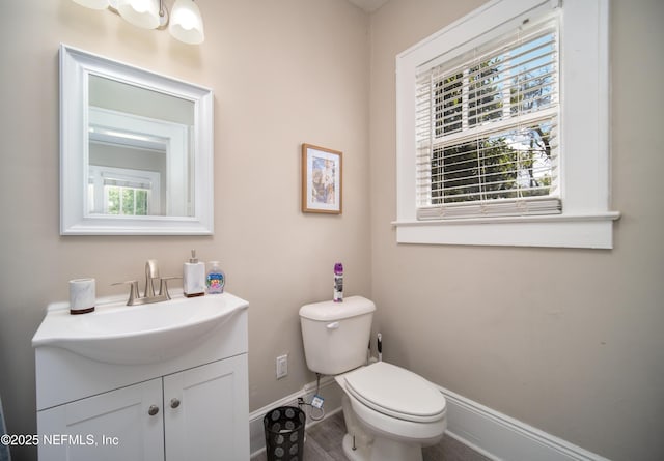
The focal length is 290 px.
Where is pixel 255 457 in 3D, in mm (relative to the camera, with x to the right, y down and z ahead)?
(-376, 1121, 1419)

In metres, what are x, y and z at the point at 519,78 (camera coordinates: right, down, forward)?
(0.89, -0.72, 1.36)

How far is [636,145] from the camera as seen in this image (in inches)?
41.8

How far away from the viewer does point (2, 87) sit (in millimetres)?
955

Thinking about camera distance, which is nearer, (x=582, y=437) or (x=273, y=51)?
(x=582, y=437)

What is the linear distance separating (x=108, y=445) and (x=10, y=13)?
143 cm

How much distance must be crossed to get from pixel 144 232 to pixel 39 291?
0.37 m

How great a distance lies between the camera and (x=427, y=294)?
5.60ft

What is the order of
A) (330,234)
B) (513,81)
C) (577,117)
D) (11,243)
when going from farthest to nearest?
1. (330,234)
2. (513,81)
3. (577,117)
4. (11,243)

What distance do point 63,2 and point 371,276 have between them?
6.49 ft

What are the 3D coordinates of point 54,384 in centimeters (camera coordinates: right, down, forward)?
(-73, 41, 76)

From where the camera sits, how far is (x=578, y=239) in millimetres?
1170

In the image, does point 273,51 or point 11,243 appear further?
point 273,51

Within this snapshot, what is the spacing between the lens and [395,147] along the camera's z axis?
6.17 ft

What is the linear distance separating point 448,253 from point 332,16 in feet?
5.42

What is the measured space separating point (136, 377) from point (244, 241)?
717 millimetres

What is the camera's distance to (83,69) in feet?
3.52

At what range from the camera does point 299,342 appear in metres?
1.66

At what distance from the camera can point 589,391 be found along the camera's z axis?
117cm

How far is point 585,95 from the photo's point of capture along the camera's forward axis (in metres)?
1.15

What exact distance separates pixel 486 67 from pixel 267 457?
7.27ft

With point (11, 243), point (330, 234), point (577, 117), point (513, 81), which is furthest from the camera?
point (330, 234)

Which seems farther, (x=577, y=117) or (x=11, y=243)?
(x=577, y=117)
